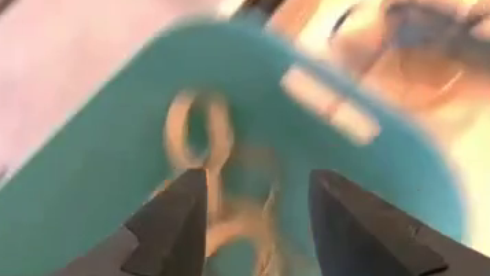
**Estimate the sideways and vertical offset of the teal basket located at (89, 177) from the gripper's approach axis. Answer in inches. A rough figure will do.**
You'd move 4 inches left and 3 inches down.

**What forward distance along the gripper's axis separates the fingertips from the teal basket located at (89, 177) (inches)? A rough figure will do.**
6 inches forward.

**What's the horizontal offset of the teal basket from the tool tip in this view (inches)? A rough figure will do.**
About 4 inches left.

